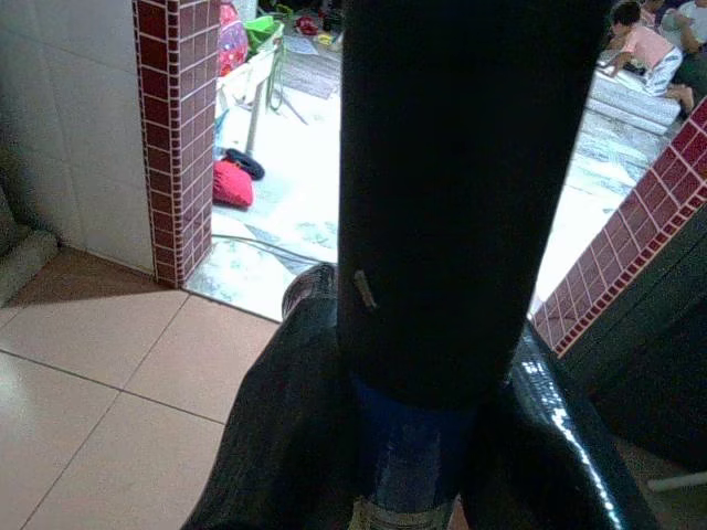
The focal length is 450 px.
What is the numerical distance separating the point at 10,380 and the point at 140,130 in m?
0.535

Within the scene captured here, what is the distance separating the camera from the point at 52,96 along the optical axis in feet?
2.775

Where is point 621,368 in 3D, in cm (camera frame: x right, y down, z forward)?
(54.7, 22.6, 93.0)

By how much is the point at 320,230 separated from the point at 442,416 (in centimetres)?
129.9

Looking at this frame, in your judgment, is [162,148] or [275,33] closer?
[162,148]

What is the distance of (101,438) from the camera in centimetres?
81.1

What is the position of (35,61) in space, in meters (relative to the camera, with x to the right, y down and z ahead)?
(-0.588, -0.362, 0.811)

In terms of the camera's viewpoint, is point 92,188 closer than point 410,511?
No

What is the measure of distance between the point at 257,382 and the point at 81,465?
923 mm

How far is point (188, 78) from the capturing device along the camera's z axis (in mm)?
790

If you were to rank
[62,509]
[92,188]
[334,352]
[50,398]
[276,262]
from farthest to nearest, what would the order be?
[276,262] → [92,188] → [50,398] → [62,509] → [334,352]

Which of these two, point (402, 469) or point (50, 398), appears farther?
point (50, 398)

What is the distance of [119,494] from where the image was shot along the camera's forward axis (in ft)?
2.497

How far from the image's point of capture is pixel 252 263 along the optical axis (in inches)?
46.69

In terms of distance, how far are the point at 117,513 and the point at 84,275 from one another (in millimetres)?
545

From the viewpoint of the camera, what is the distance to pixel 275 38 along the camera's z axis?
123.2 cm

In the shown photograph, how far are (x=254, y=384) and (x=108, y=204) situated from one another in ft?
3.515

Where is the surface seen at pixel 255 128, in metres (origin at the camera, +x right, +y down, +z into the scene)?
(-0.322, -0.413, 1.403)

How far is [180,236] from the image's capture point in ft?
3.226

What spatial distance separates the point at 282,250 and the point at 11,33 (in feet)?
2.342

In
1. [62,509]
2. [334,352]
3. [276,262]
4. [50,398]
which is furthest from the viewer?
[276,262]

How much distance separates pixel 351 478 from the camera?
0.060m

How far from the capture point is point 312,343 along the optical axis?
0.063m
